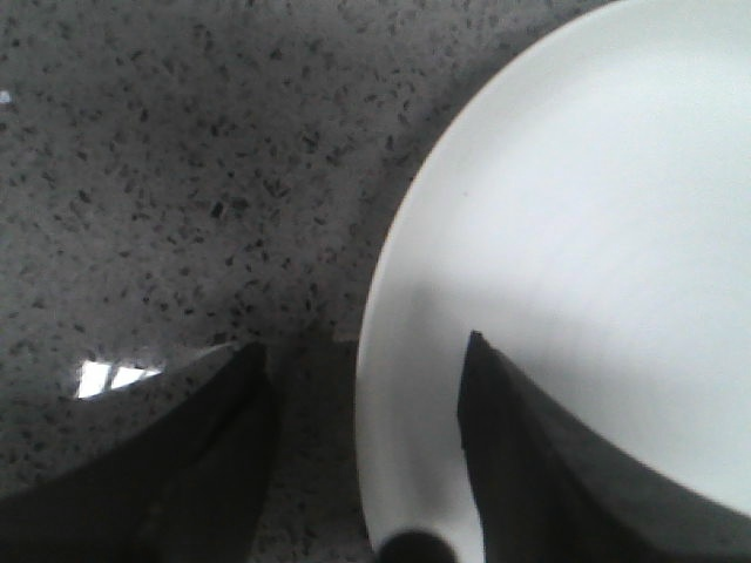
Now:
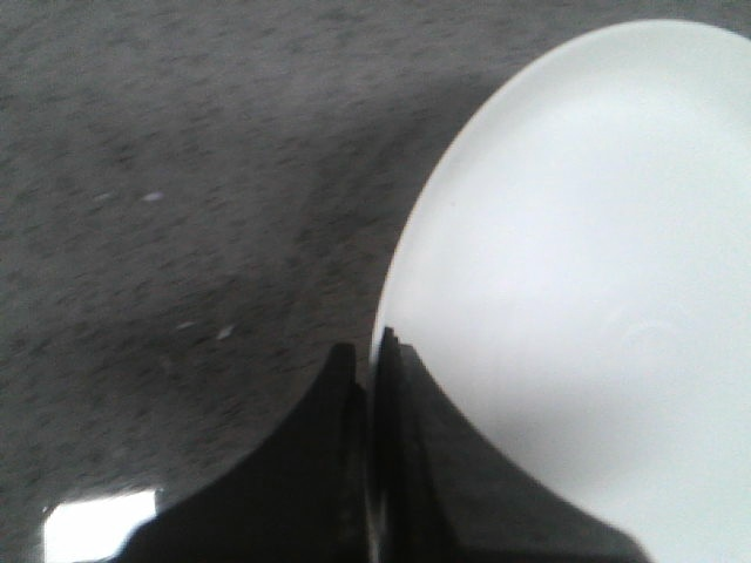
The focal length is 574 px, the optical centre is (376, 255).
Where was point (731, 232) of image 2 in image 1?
out of view
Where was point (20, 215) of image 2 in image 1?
out of view
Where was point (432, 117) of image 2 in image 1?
out of view
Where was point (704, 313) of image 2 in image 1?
out of view
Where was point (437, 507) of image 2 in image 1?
on the gripper
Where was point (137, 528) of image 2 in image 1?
on the gripper
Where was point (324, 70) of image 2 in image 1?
out of view
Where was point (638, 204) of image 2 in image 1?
out of view
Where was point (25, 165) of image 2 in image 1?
out of view
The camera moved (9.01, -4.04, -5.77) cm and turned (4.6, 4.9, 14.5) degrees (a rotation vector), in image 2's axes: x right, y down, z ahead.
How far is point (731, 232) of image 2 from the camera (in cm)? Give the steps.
Same point in image 1: out of view, so can't triangulate
Depth ~ 19.1 cm
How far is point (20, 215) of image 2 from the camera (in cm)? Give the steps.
Same point in image 1: out of view, so can't triangulate
Depth ~ 19.9 cm
